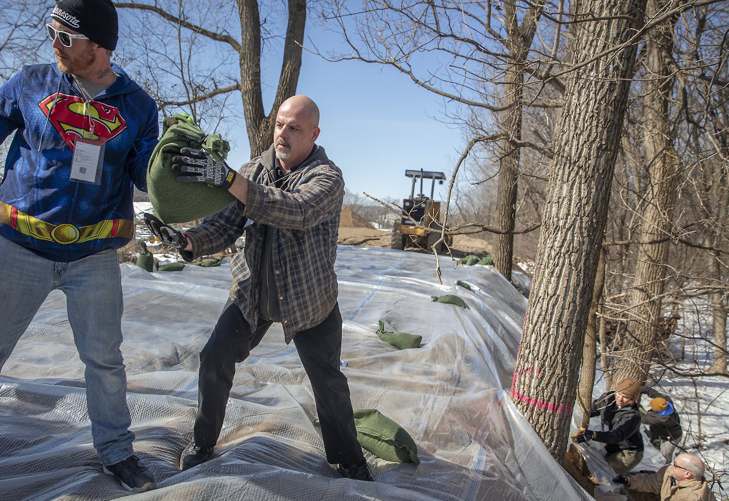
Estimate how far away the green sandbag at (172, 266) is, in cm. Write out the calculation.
Opposite edges: (157, 267), (184, 266)
Real size ≈ 33.0 cm
Apparent size = √((184 - 157)² + (267 - 266)²) = 27 px
Focal length ≈ 510 px
Distance = focal length · real size / apparent size = 510 · 33.0 / 27 = 623.3 cm
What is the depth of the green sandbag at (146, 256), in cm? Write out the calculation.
Opposite edges: (144, 241), (139, 267)
Real size ≈ 30.5 cm
Apparent size = √((144 - 139)² + (267 - 241)²) = 26 px
Distance = focal length · real size / apparent size = 510 · 30.5 / 26 = 598.3 cm
